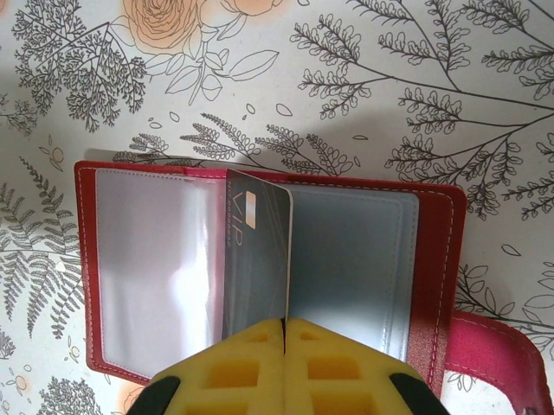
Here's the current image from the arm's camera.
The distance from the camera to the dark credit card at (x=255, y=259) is 108 millimetres.
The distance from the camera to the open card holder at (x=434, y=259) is 99 millimetres.
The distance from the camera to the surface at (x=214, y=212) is 130 millimetres.
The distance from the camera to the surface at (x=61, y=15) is 153 millimetres.
